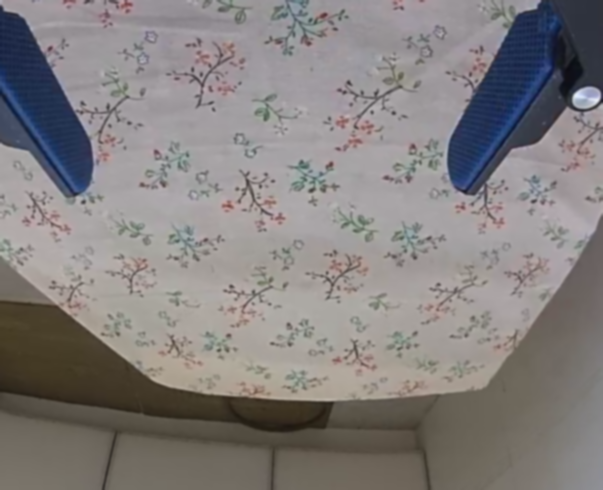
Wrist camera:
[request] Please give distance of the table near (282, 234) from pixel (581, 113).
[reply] 11.2 inches.
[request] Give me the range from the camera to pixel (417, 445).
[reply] 41.5 inches.
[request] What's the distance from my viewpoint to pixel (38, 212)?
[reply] 14.1 inches.
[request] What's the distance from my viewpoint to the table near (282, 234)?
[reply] 15.1 inches.
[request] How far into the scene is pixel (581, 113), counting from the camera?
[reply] 11.9 inches.
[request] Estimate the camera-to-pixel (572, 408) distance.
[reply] 20.6 inches.
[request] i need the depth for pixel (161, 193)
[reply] 14.0 inches.
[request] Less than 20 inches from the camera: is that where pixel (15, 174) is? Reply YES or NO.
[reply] YES.
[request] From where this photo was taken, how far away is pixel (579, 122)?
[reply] 12.1 inches.
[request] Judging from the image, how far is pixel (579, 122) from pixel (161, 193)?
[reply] 14.2 inches.
